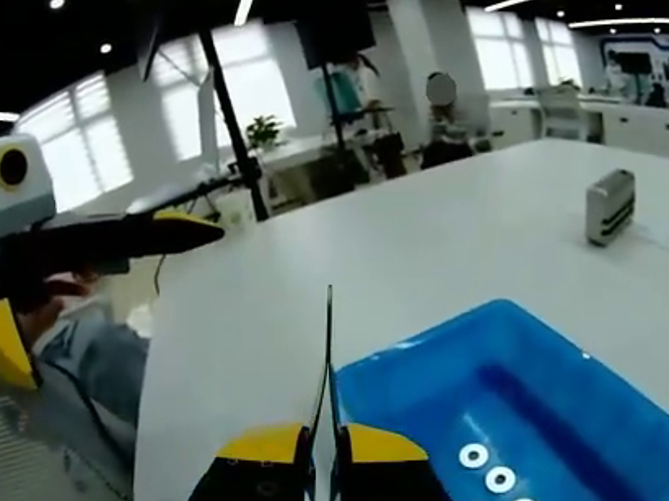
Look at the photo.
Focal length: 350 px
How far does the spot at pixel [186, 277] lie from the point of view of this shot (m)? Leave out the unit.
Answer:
0.514
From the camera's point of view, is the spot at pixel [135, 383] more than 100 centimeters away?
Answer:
Nope
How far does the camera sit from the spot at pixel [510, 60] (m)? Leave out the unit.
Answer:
4.470
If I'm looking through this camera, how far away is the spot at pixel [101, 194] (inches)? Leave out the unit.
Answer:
136.0
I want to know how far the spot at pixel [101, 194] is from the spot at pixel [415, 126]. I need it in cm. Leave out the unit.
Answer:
419.1
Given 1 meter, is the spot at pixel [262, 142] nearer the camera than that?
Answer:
Nope
